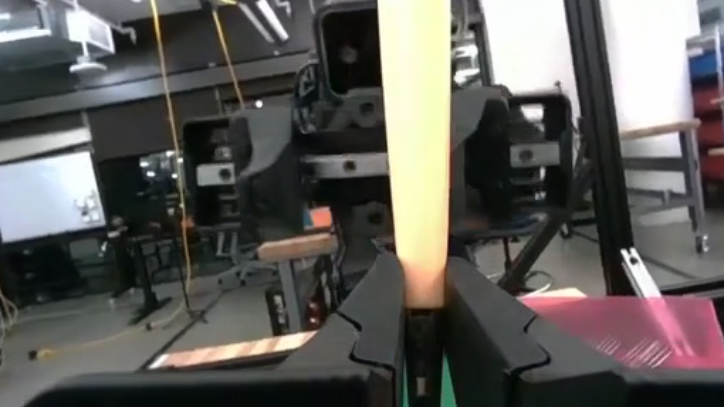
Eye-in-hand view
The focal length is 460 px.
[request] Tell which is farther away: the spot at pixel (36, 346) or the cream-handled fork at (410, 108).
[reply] The spot at pixel (36, 346)
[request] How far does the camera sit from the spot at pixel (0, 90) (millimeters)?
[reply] About 4533 millimeters
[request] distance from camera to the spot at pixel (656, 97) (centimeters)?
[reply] About 370.1 centimeters
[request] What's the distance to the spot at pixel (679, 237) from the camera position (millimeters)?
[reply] About 3586 millimeters
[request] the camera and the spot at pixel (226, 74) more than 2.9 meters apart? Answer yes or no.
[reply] Yes
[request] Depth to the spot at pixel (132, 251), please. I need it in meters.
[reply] About 4.310 meters
